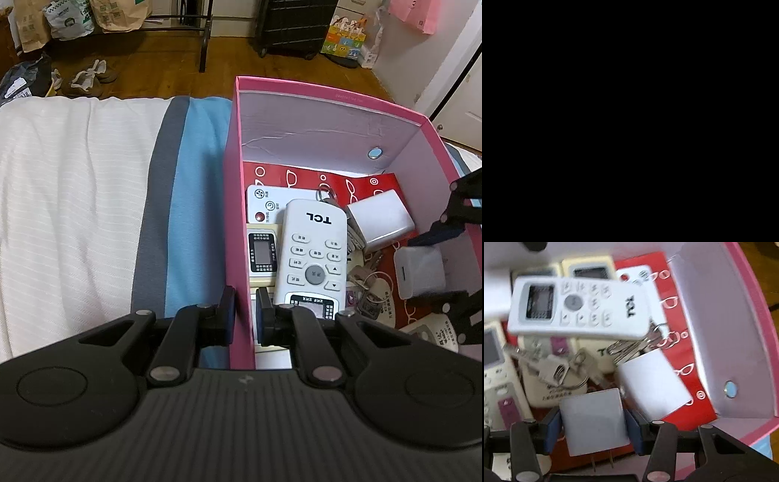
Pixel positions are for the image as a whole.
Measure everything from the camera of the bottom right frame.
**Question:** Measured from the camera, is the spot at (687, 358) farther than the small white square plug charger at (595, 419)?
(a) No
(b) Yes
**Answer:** b

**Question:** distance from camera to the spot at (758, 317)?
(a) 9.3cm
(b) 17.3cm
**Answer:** b

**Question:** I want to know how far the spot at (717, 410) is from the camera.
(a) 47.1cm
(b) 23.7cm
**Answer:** b

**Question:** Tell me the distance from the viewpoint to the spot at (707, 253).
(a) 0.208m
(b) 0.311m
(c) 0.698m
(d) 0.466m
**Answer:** a

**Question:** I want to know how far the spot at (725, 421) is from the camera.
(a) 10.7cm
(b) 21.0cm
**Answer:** b

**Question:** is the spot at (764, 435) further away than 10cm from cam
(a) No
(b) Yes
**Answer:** b

